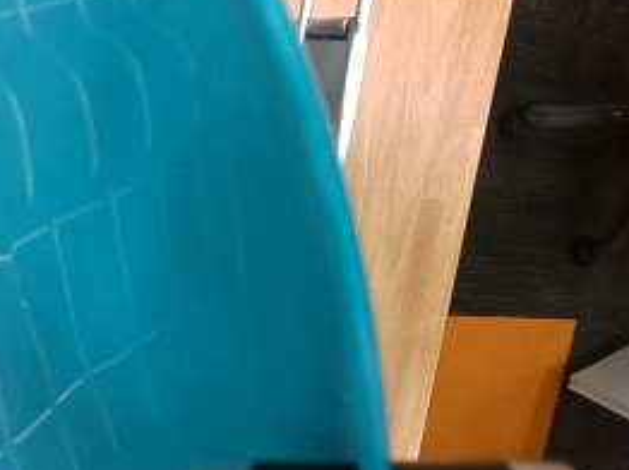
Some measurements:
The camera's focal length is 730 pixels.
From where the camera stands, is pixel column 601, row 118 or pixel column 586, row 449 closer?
Pixel column 601, row 118, by the look of it.
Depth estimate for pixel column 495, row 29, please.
0.42 metres, roughly.
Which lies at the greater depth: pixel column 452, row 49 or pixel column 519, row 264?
Pixel column 519, row 264 is more distant.
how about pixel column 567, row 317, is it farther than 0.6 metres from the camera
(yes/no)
yes
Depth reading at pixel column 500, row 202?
It's 1.45 metres away.
